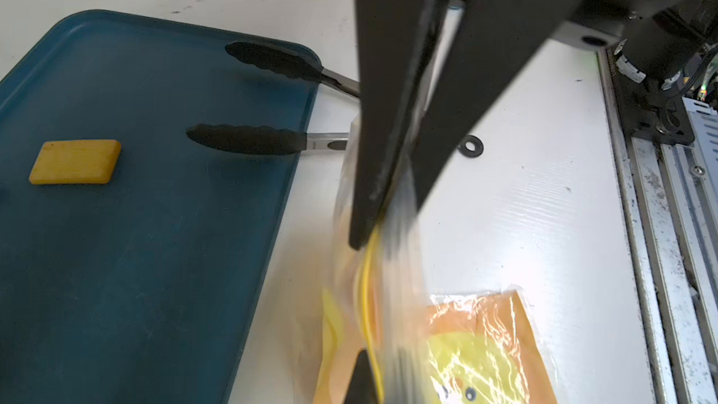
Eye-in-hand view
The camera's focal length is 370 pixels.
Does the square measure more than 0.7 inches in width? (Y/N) Y.
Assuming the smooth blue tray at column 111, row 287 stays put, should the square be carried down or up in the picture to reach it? Down.
